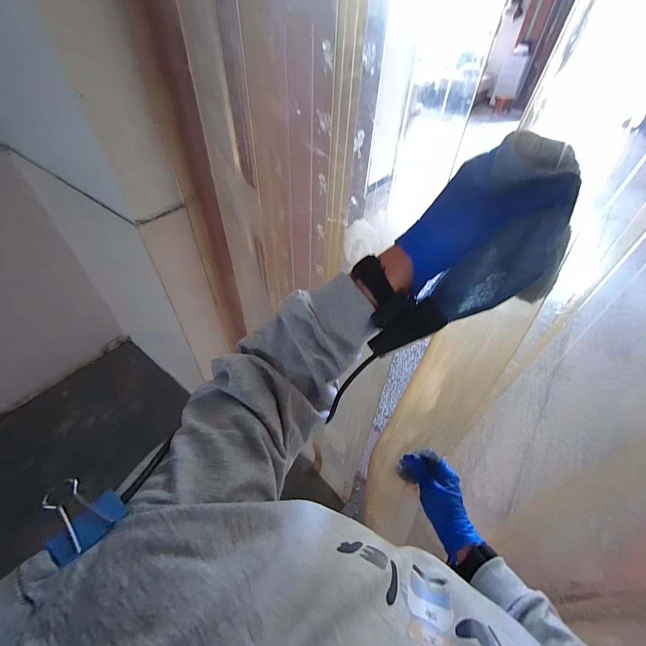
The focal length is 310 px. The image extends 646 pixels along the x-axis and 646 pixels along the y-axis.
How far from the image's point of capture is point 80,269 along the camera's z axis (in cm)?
150.6

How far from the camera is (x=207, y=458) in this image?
0.209 m

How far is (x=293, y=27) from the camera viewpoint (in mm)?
395

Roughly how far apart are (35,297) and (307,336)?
161.2cm

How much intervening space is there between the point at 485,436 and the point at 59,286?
2.056 meters

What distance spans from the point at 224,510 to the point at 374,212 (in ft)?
1.308

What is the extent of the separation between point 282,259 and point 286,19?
0.377 meters

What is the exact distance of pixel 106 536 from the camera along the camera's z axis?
158mm

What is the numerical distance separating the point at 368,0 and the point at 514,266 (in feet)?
1.032

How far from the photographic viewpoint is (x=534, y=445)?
133.0 cm

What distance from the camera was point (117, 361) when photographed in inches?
64.21

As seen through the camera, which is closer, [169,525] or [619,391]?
[169,525]

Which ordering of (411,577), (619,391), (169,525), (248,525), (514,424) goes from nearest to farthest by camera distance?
(169,525) → (248,525) → (411,577) → (514,424) → (619,391)

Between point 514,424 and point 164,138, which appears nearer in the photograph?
point 164,138

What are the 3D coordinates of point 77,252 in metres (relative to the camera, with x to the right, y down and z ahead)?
(-1.126, -0.325, 1.436)

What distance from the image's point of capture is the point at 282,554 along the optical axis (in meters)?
0.218

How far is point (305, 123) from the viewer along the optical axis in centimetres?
46.2

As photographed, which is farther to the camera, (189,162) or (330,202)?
(189,162)

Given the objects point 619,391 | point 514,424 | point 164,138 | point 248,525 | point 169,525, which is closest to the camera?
point 169,525

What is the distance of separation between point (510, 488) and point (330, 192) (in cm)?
142.2

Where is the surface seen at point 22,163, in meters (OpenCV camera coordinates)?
(-1.012, -0.538, 1.056)

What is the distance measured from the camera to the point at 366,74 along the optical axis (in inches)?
14.24

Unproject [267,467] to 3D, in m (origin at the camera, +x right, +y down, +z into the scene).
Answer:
(-0.039, 0.102, 0.220)
